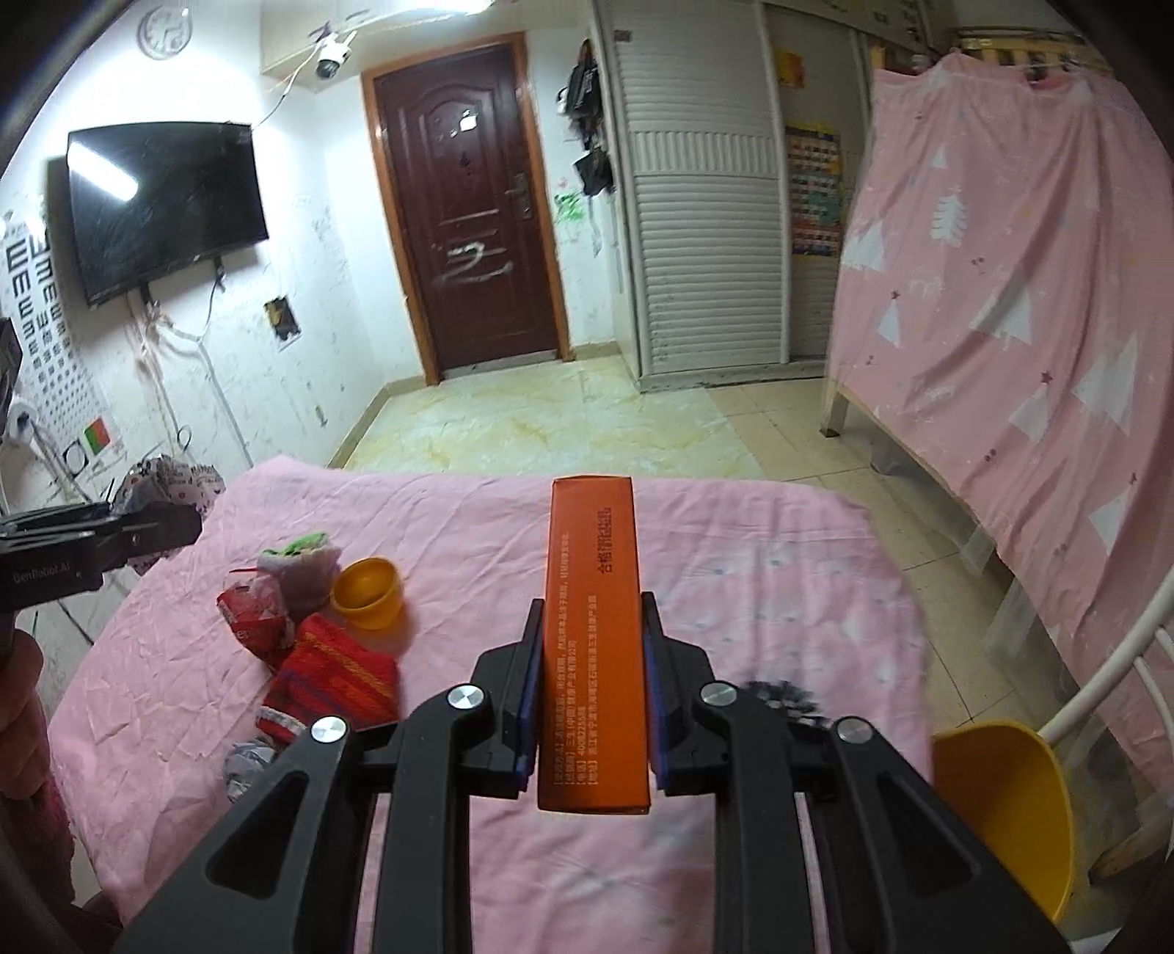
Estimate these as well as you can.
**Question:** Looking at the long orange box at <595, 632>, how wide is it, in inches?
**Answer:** 0.9 in.

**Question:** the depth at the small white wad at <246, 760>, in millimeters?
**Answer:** 125 mm.

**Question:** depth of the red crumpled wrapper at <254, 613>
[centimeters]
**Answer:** 17.2 cm.

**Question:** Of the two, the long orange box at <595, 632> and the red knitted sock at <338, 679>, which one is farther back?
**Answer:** The red knitted sock.

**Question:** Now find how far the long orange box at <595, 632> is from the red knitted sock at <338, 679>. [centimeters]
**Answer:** 13.7 cm.

